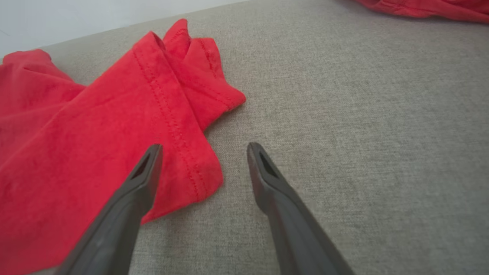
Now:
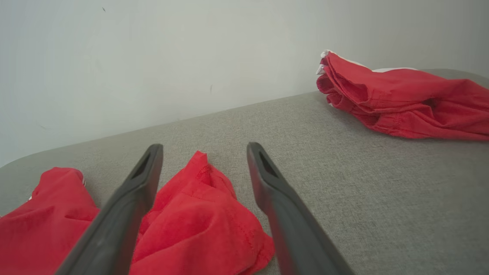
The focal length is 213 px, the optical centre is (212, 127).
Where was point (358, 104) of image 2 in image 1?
out of view
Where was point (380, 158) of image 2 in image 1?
[380, 33]
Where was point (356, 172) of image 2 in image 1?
[353, 44]
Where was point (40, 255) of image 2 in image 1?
[2, 114]
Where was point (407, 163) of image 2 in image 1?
[408, 37]
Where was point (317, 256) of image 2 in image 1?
on the gripper
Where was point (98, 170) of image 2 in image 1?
[69, 59]
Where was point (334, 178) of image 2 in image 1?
[329, 49]
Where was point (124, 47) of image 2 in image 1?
out of view
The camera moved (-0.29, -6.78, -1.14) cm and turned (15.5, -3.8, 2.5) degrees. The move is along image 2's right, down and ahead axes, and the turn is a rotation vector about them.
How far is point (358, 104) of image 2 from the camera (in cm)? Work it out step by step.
Match in image 1: out of view, so can't triangulate
Estimated depth ≈ 20.8 cm
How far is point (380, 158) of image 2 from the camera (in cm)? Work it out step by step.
Match in image 1: (380, 33)
Lens distortion: too large to triangulate
Estimated depth ≈ 19.8 cm
